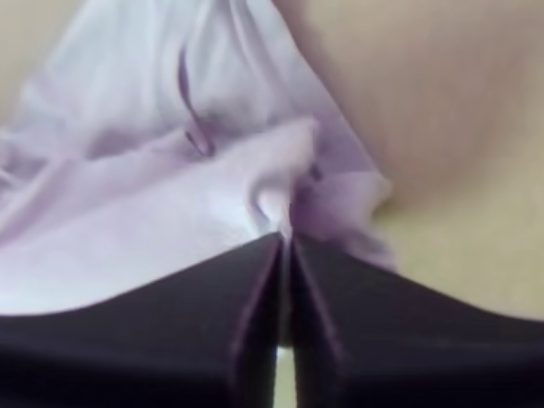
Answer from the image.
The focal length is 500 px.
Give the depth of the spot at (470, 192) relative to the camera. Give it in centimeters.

approx. 22.4 cm

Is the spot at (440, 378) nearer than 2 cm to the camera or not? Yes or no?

no

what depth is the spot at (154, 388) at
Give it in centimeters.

approx. 4.0 cm

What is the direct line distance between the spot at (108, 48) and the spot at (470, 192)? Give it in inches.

approx. 8.6 in

